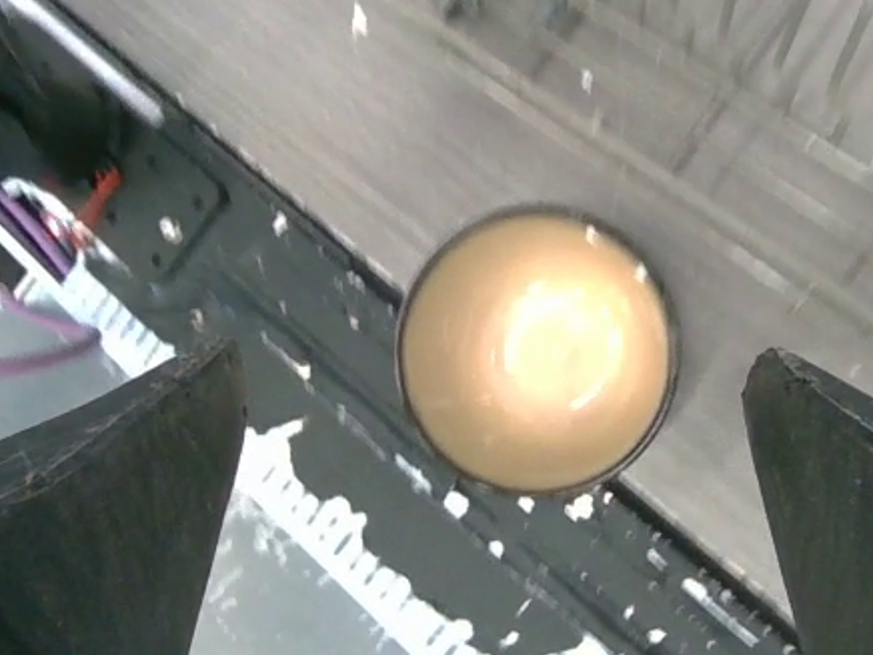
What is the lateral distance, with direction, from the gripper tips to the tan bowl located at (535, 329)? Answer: Right by 1.5 cm.
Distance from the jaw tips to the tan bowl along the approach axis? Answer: ~14.7 cm.
